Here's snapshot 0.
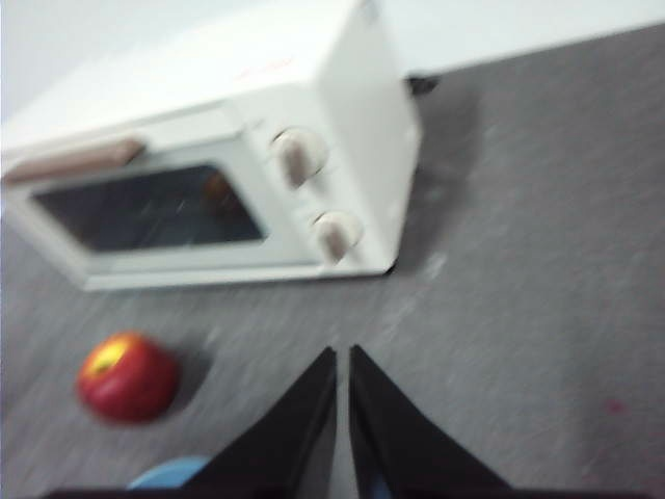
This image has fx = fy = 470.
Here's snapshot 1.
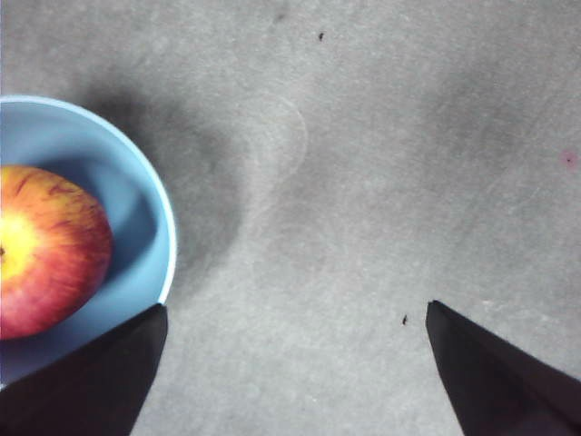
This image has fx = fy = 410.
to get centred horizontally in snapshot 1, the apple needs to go right.
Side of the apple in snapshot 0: left.
